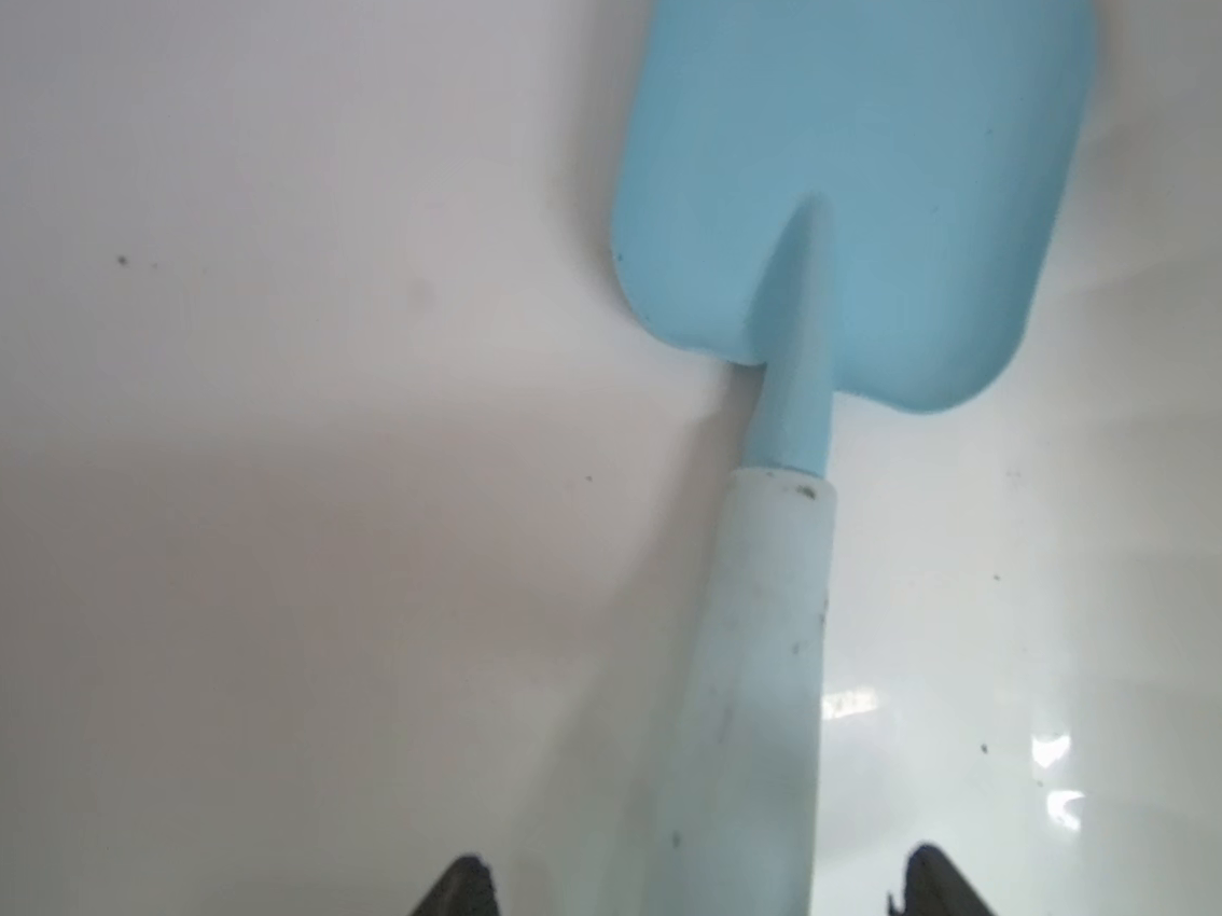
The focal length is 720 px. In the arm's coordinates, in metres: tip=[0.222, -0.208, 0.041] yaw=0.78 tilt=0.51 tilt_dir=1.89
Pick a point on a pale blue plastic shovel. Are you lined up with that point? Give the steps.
Pale blue plastic shovel: at (864, 79)
Going straight down, the gripper lands at: (700, 883)
Offset right in the picture ≈ 0.029 m
Offset up in the picture ≈ 0.106 m
Picture right, in the arm's axes = (cos(yaw), sin(yaw)) = (cos(0.78), sin(0.78)) = (0.711, 0.703)
Picture up, in the arm's axes = (-sin(yaw), cos(yaw)) = (-0.703, 0.711)
Move = offset right × picture right + offset up × picture up = 0.029 × (0.711, 0.703) + 0.106 × (-0.703, 0.711) = (-0.054, 0.096) m
Goal = tip + move = (0.222, -0.208) + (-0.054, 0.096) = (0.168, -0.112) m
Distance to move = √((-0.054)² + 0.096²) = 0.110 m
Lined up (within 0.02 m)? 0.110 ≥ 0.02, so no
